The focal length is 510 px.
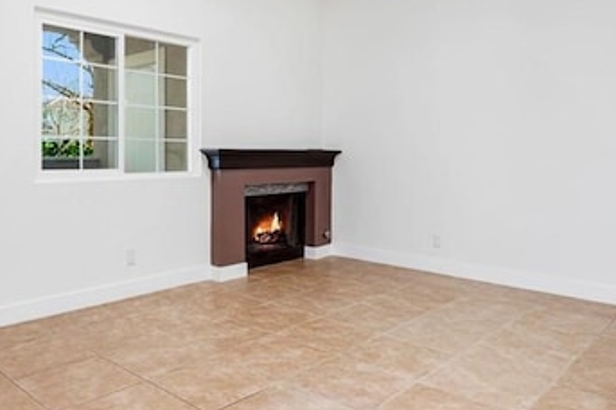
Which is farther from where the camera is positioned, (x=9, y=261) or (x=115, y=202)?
(x=115, y=202)

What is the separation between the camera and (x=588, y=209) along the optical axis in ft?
14.6

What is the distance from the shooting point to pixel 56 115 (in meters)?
3.51

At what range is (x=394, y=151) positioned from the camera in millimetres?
5423

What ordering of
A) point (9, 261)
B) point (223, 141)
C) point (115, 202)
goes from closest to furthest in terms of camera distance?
1. point (9, 261)
2. point (115, 202)
3. point (223, 141)

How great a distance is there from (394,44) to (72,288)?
384 centimetres

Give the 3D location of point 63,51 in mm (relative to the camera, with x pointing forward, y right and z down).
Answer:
(3519, -1821, -1141)

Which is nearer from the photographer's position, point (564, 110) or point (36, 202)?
point (36, 202)

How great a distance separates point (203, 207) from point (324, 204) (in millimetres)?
1633

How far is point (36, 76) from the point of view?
10.8 ft

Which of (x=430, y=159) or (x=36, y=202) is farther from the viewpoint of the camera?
(x=430, y=159)

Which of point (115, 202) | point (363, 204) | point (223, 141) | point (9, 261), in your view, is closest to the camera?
point (9, 261)

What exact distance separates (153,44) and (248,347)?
2626mm

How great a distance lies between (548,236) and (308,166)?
7.38ft

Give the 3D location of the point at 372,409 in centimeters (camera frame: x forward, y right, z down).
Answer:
(244, 27, 89)

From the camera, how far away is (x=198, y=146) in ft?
14.7

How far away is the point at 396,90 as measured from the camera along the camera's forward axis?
5.35 m

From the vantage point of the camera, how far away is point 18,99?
3191 mm

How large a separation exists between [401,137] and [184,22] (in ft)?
8.09

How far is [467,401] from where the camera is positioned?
102 inches

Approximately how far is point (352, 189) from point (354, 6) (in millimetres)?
2008

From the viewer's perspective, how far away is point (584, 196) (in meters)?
4.46

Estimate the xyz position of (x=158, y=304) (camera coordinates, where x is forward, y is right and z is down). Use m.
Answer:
(3.82, -1.14, 0.74)
